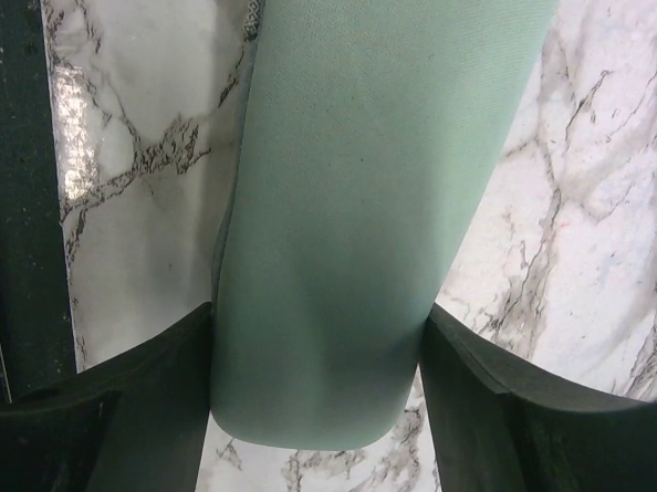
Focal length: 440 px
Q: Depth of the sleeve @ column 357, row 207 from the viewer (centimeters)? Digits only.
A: 10.9
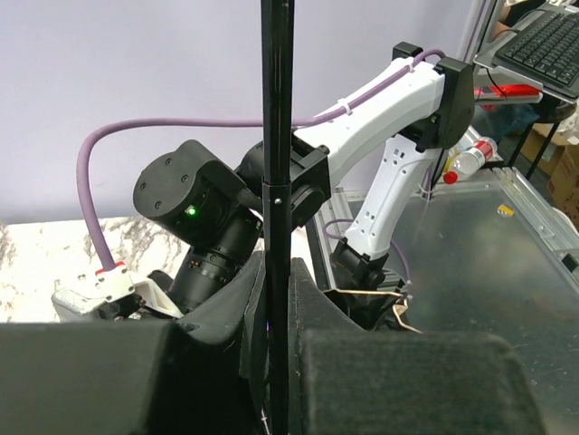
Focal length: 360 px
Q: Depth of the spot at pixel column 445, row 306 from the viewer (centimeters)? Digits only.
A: 67.6
